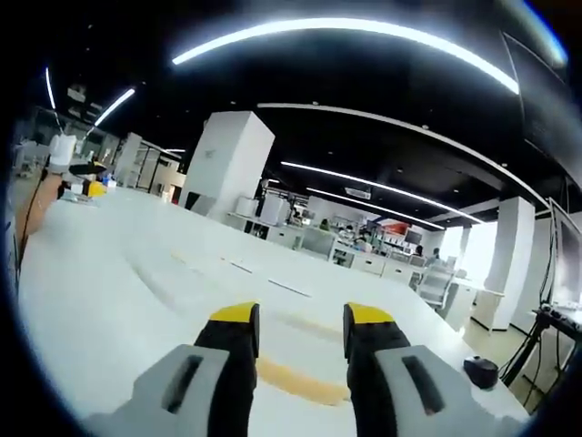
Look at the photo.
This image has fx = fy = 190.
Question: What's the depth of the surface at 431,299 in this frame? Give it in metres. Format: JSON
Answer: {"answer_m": 1.97}

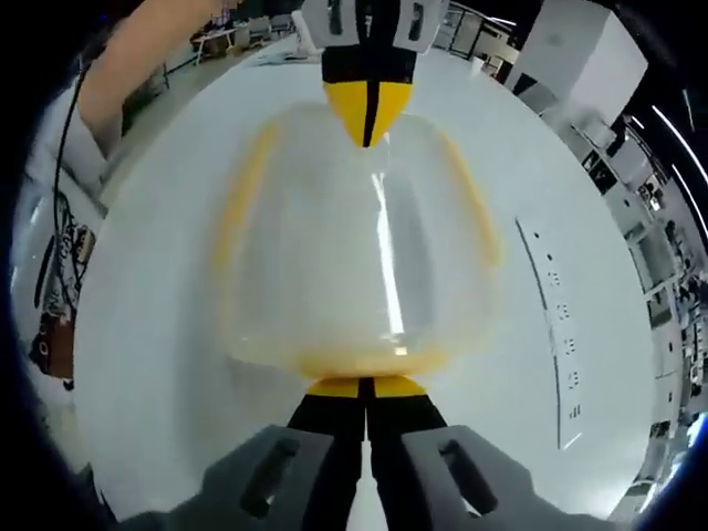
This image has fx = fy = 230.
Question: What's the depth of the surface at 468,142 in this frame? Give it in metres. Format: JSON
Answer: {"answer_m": 0.32}

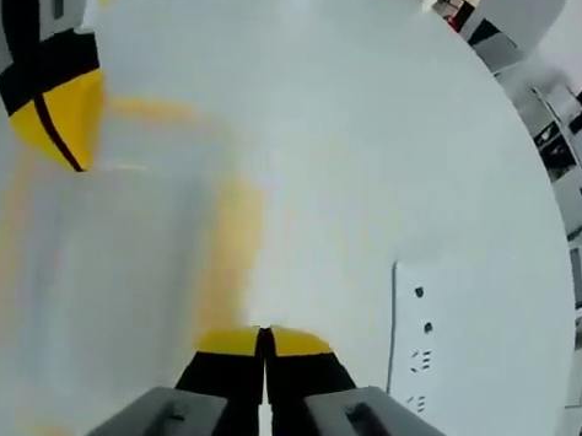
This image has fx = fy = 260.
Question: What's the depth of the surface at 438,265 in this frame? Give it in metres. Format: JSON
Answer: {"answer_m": 0.22}

